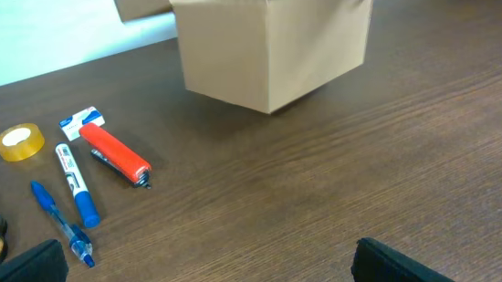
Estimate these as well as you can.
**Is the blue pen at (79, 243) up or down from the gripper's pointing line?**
down

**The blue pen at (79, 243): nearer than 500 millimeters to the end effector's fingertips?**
Yes.

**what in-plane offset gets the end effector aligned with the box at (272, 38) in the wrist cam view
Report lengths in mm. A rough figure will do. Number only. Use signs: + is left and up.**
-50, +47

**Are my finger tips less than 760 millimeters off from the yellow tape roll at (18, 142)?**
Yes.

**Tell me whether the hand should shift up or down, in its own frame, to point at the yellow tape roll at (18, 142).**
down

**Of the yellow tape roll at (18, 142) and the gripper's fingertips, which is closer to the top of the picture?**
The yellow tape roll at (18, 142).

